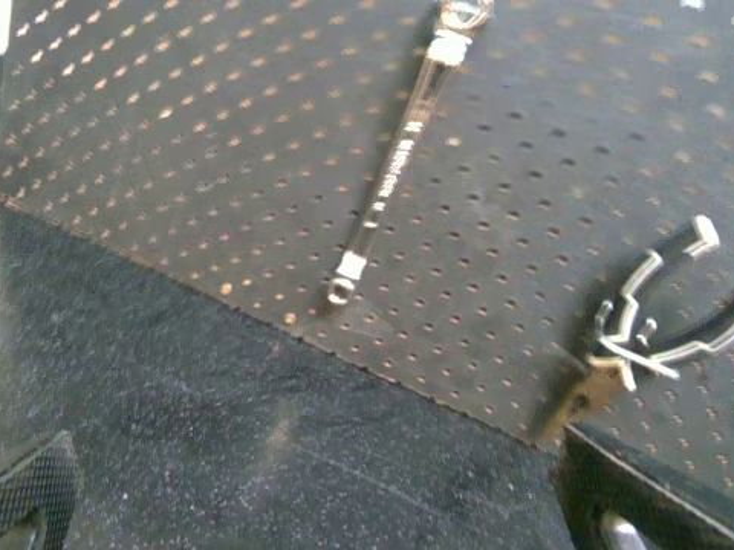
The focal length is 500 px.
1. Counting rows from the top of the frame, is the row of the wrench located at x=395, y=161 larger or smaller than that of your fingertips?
Smaller.
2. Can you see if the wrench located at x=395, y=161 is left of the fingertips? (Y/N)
N.
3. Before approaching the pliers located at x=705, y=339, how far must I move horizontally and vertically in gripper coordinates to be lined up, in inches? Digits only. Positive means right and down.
+8.0, +2.8
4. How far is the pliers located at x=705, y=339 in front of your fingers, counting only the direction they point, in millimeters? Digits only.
161
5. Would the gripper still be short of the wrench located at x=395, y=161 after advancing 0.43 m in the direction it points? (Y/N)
N.
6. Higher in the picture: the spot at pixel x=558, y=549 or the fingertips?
The fingertips.
